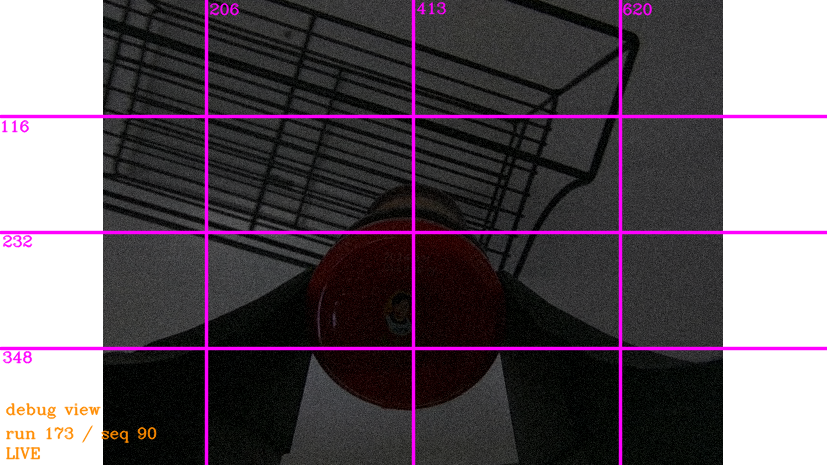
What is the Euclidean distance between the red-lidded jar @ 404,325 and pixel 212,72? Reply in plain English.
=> The distance is about 446 mm.
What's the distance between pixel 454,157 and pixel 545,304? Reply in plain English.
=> It comes to 364 mm.
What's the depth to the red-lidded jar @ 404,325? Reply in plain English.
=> About 121 mm from the camera.
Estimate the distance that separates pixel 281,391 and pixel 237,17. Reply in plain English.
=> Roughly 468 mm in a straight line.
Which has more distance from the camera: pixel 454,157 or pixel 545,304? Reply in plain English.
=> Pixel 454,157 is further away.
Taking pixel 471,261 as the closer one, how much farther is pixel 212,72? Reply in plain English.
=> Around 316 mm, I think.
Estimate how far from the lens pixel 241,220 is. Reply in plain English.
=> Somewhere near 449 mm.
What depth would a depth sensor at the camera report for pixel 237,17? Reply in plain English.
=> I'd estimate 431 mm.
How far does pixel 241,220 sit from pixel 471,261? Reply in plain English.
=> Just about 404 mm.
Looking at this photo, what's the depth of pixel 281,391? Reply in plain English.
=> Somewhere near 104 mm.
